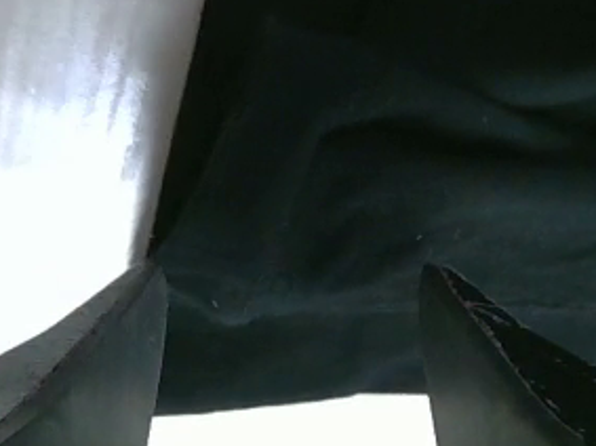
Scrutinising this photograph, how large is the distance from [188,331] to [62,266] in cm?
3.3

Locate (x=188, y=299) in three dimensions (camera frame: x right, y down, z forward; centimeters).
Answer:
(-2.4, 1.7, 18.0)

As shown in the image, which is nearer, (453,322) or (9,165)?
(453,322)

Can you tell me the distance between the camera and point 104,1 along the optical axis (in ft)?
0.466

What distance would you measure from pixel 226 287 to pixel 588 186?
0.076m

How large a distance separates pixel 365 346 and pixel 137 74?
0.321 feet

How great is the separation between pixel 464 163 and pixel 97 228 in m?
0.082

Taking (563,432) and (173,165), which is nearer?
(563,432)

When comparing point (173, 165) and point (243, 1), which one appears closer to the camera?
point (243, 1)

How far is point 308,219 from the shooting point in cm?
16.5

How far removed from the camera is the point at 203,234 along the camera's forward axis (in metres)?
0.164

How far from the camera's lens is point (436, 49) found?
14.7cm

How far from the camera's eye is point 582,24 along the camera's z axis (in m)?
0.145

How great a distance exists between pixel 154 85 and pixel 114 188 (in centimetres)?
2.9

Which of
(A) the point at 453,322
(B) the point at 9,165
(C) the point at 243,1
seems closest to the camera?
(A) the point at 453,322

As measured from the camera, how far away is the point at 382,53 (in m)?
0.140

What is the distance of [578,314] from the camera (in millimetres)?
208

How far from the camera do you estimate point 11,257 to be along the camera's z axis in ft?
0.613

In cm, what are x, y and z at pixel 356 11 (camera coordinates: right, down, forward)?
(1.0, -3.7, 14.5)

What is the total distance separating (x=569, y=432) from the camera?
7.6 centimetres

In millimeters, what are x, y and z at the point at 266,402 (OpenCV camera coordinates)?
(-9, 48, 223)

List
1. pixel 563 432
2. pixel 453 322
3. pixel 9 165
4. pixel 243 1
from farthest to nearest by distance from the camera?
pixel 9 165 → pixel 243 1 → pixel 453 322 → pixel 563 432

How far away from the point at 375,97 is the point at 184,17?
0.037 meters
